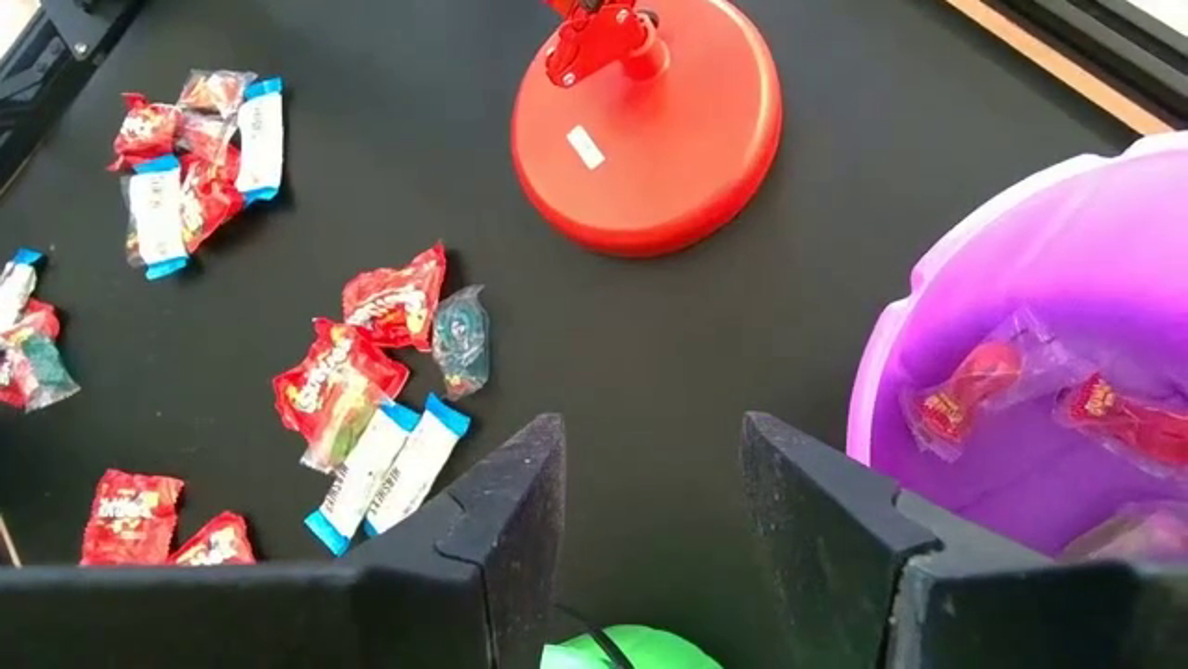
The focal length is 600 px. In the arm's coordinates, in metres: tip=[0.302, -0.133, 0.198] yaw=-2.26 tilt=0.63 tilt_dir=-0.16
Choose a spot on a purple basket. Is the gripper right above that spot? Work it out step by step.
Purple basket: pixel (1040, 372)
Going straight down, the gripper lands at: (771, 443)
Offset right in the image ≈ 0.114 m
Offset up in the image ≈ 0.029 m
Image right, in the arm's axes = (cos(yaw), sin(yaw)) = (cos(-2.26), sin(-2.26)) = (-0.636, -0.772)
Image up, in the arm's axes = (-sin(yaw), cos(yaw)) = (0.772, -0.636)
Move = offset right × image right + offset up × image up = 0.114 × (-0.636, -0.772) + 0.029 × (0.772, -0.636) = (-0.050, -0.106) m
New position = tip + move = (0.302, -0.133) + (-0.050, -0.106) = (0.252, -0.239) m
Length of the move = √((-0.050)² + (-0.106)²) = 0.117 m
Lined up (within 0.02 m)? 0.117 ≥ 0.02, so no
